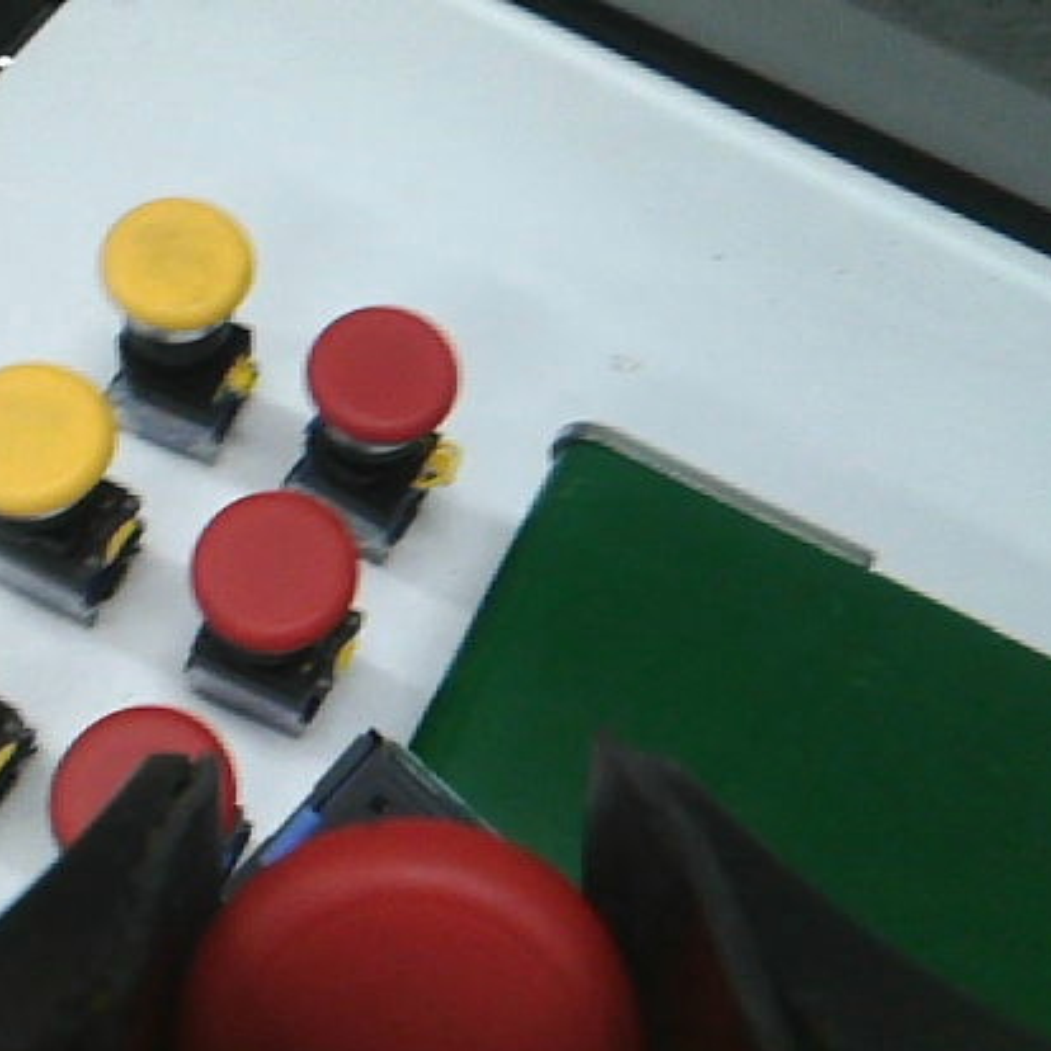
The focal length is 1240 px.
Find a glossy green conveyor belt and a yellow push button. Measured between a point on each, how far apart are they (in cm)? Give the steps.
Glossy green conveyor belt: at (991, 806), depth ≈ 28.0 cm
Yellow push button: at (178, 260), depth ≈ 30.8 cm
Offset across the image ≈ 22.7 cm
Depth offset = 30.8 − 28.0 = 2.8 cm
Straight-line distance = √(offset across the image² + depth offset²) = √(22.7² + 2.8²) = 22.9 cm
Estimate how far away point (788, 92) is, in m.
0.447
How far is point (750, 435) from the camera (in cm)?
39.4
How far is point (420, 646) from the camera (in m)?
0.354
